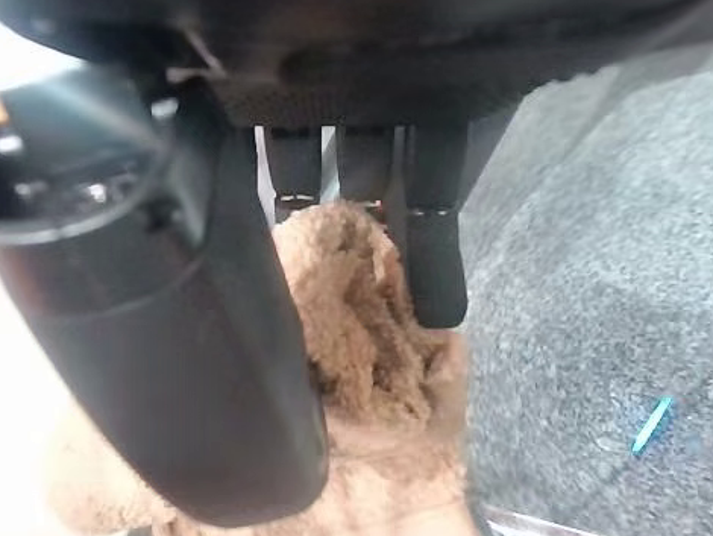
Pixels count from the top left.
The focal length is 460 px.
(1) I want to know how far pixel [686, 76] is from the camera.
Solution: Around 435 millimetres
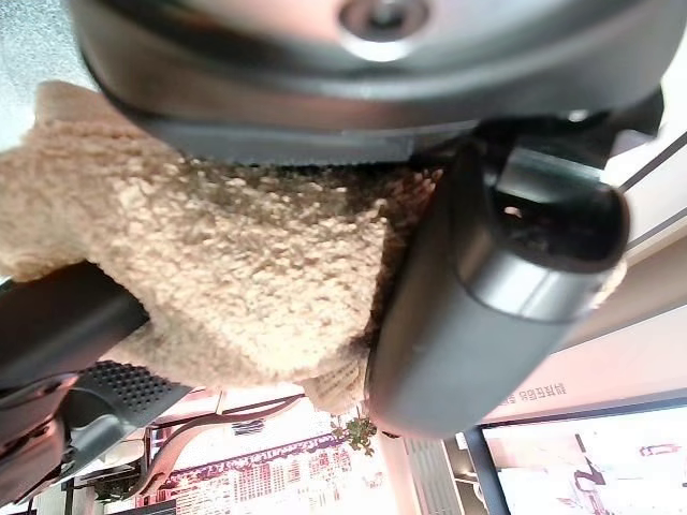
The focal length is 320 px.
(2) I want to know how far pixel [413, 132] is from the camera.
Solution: Around 59 millimetres
